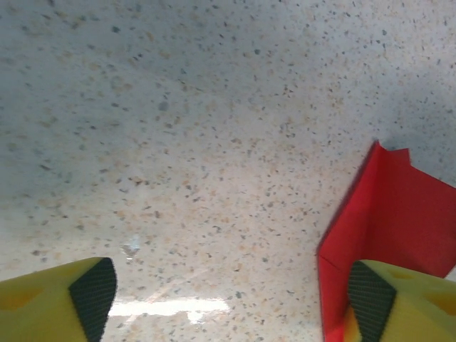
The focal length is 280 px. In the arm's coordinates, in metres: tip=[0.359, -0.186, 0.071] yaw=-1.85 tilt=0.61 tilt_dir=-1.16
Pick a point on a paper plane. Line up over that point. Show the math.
Paper plane: pixel (399, 228)
Where the gripper would land: (178, 225)
Error right in the picture ≈ 0.152 m
Error up in the picture ≈ -0.017 m
Picture right, in the arm's axes = (cos(yaw), sin(yaw)) = (cos(-1.85), sin(-1.85)) = (-0.276, -0.961)
Picture up, in the arm's axes = (-sin(yaw), cos(yaw)) = (0.961, -0.276)
Move = error right · picture right + error up · picture up = 0.152 · (-0.276, -0.961) + (-0.017) · (0.961, -0.276) = (-0.058, -0.141) m
Target = tip + move = (0.359, -0.186) + (-0.058, -0.141) = (0.301, -0.327) m
Length of the move = √((-0.058)² + (-0.141)²) = 0.152 m
Lined up before the move (within 0.02 m)? 0.152 ≥ 0.02, so no
